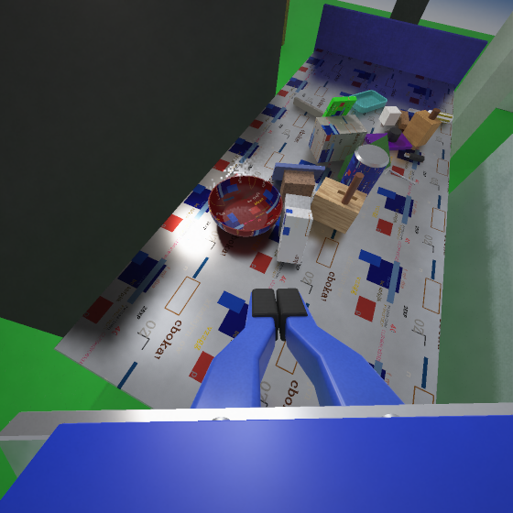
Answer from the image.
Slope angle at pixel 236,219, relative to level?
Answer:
0°.
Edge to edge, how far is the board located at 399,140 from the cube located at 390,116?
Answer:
49 mm.
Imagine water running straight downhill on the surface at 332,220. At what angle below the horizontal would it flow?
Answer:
90°.
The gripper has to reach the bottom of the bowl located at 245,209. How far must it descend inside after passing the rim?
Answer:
42 mm.
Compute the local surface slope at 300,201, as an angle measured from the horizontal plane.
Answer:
0°.
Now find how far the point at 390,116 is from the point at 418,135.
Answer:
100 mm.
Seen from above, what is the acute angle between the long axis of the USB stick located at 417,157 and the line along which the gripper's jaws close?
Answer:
21°.
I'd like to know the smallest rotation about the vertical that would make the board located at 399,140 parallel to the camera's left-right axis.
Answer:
10°.
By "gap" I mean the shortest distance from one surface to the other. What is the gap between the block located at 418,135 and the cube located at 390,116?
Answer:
46 mm.
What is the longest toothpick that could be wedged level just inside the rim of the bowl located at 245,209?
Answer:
142 mm.
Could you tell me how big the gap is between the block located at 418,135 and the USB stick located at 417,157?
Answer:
49 mm.
